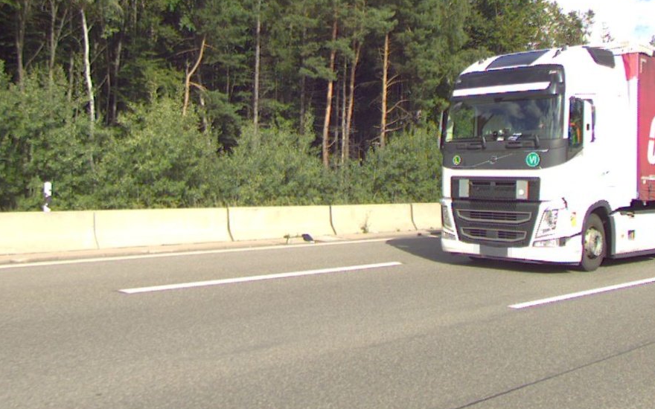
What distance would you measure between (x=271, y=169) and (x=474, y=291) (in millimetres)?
29897

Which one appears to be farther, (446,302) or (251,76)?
(251,76)

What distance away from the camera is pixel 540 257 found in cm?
1288

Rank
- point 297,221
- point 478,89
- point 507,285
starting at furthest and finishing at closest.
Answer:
point 297,221 → point 478,89 → point 507,285

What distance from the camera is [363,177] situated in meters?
44.0

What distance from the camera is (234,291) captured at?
984cm

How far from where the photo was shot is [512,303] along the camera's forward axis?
30.3 feet

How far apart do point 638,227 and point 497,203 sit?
2991 millimetres

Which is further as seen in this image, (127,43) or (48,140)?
(127,43)

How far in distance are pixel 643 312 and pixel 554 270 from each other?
13.2 ft

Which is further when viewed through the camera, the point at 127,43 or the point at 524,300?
the point at 127,43

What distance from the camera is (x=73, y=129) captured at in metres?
31.7

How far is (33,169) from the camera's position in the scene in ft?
107

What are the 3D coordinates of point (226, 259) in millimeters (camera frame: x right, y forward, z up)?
(-1885, 13639, -978)

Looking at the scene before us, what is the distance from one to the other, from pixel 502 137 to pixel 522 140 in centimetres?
43

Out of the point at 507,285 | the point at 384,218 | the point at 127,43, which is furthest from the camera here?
the point at 127,43

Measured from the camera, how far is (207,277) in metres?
11.1

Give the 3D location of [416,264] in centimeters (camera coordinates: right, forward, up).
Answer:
(154, 1342, -102)

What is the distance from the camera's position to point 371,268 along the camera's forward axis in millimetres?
12652

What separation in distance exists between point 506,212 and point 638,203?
447cm

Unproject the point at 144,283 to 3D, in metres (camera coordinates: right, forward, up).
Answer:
(-2.60, 10.28, -1.08)

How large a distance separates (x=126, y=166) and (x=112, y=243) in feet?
65.4

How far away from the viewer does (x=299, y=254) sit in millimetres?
14718
